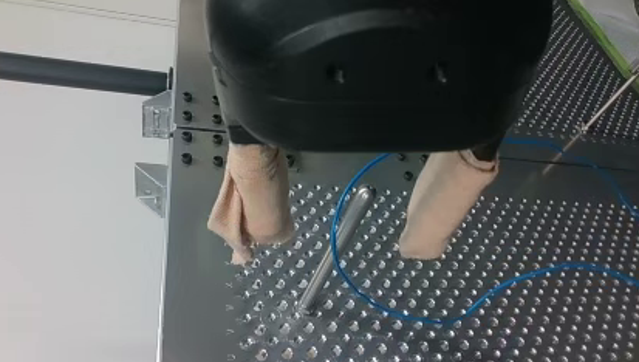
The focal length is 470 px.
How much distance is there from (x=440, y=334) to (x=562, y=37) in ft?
2.405

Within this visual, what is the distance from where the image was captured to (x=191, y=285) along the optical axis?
37.8 cm

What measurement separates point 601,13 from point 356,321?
40.25 inches

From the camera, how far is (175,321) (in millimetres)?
356

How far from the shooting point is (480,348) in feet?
1.351

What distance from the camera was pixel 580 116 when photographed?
28.75 inches

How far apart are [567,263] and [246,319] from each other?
35.4cm

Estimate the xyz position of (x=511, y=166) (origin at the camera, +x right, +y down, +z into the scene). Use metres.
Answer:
(0.245, -0.019, 0.599)

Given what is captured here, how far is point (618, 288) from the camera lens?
50.9 centimetres

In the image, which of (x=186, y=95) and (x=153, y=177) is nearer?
(x=153, y=177)

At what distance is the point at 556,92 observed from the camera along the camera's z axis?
2.492 feet

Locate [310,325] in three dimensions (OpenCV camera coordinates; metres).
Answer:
(-0.008, 0.120, 0.385)

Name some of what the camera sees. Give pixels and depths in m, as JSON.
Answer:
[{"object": "metal post", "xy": [341, 243], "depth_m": 0.316}]

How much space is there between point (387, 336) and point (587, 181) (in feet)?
1.296

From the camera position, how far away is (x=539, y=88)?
2.459ft

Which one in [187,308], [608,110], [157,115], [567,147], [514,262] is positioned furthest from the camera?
[608,110]

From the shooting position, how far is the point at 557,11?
3.221 feet
